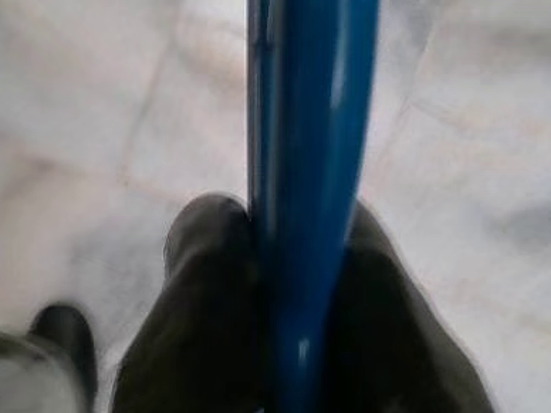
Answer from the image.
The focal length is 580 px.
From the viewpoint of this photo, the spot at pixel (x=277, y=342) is 6.4 cm away.
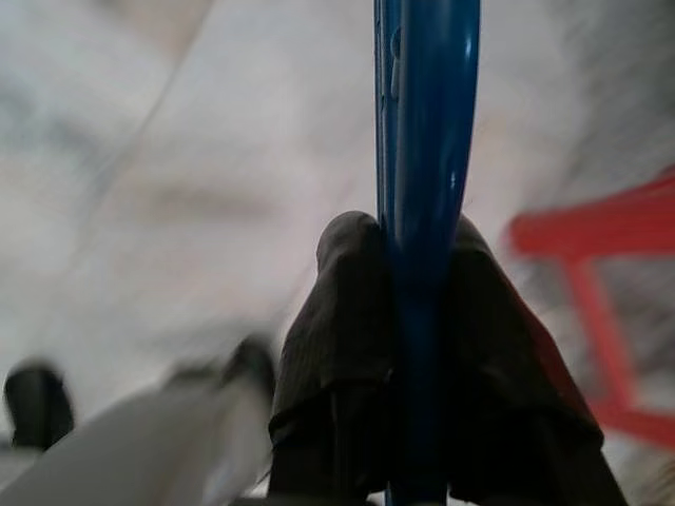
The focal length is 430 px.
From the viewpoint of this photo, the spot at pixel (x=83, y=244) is 57.9 cm away.
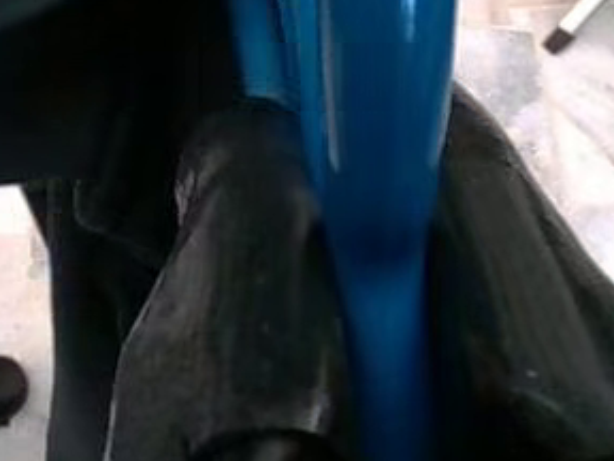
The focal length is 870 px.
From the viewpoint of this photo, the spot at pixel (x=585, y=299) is 6.3 cm away.
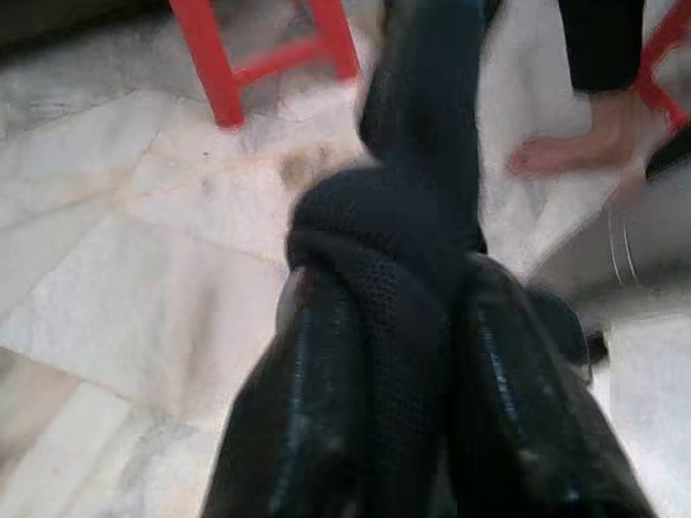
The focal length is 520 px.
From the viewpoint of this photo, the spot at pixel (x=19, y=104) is 117.6 cm away.
